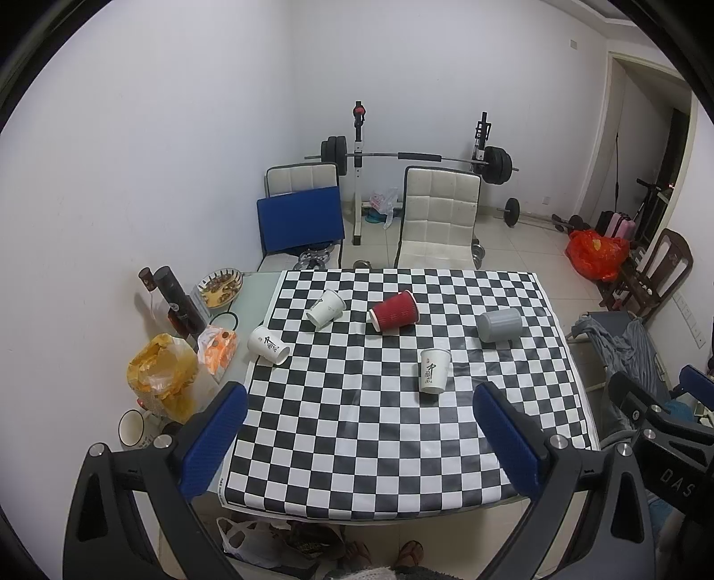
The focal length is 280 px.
Q1. Which horizontal direction in the frame leads the plate at (219, 287) to the red ribbed cup at (397, 311)?
A1. right

Q2. Is the red ribbed cup at (397, 311) narrow enough to fit in a gripper that opens to 18 cm? True or false?
A2. true

Q3. In the picture, would the white paper cup at (435, 359) be moved right or left to get to the plate at (219, 287)?
A3. left

